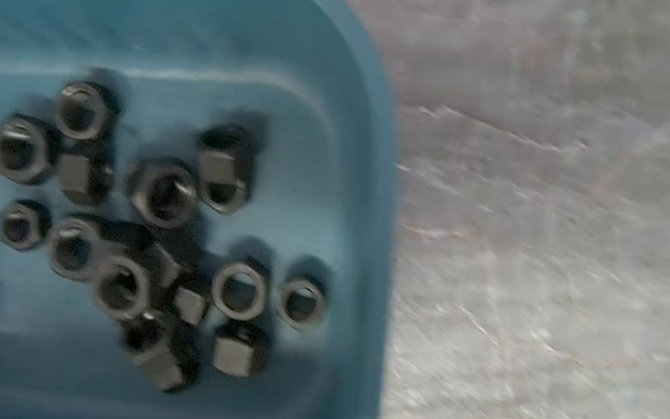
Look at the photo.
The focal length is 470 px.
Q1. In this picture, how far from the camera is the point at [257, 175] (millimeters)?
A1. 181 millimeters

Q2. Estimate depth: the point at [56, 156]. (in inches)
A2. 7.0 inches

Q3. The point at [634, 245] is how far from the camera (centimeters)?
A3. 18.1 centimeters

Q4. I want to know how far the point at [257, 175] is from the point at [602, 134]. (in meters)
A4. 0.126 meters

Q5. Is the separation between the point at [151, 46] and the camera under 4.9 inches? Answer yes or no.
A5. No

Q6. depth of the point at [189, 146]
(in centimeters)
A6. 18.1 centimeters

